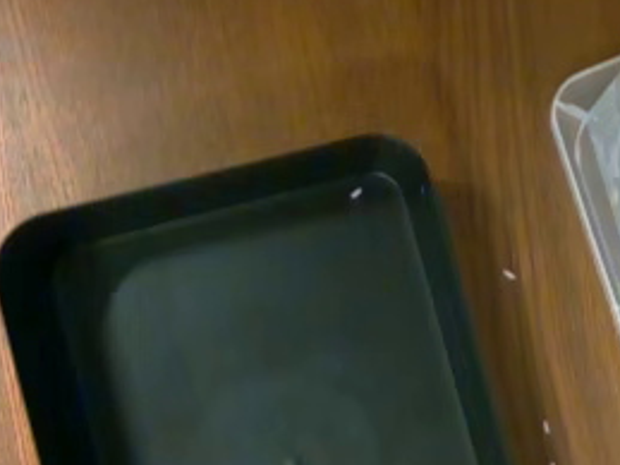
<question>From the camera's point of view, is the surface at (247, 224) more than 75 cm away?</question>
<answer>No.</answer>
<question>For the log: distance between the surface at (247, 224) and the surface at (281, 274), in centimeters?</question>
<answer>2.9 cm.</answer>
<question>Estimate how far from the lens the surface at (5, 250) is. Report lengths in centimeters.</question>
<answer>35.1 cm.</answer>
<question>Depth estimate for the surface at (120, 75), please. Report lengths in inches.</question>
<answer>15.7 in.</answer>
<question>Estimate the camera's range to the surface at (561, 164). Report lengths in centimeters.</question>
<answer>38.3 cm.</answer>
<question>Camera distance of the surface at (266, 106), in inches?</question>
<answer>15.5 in.</answer>
